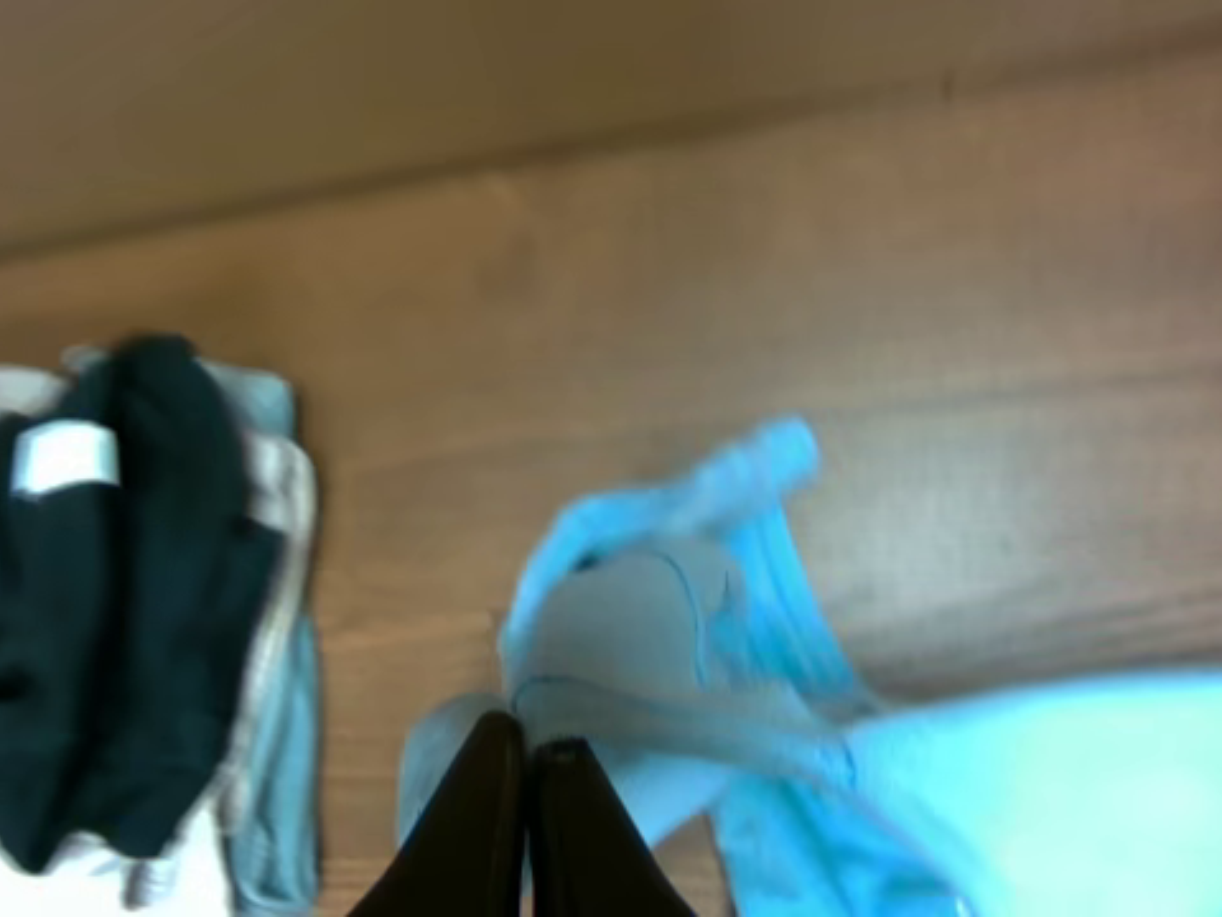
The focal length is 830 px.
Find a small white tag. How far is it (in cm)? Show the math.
Pixel: (64, 454)
Endpoints: (16, 461), (115, 451)
Size in pixels = sqrt((115 - 16)^2 + (461 - 451)^2) = 100 px
Actual size ≈ 4.1 cm
Distance = focal length * actual size / size in pixels = 830 * 4.1 / 100 = 34.0 cm
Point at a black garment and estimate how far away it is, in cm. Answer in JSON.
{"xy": [49, 673], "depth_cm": 30.2}
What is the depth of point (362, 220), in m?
0.502
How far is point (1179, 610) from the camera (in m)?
0.361
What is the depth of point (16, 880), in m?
0.383
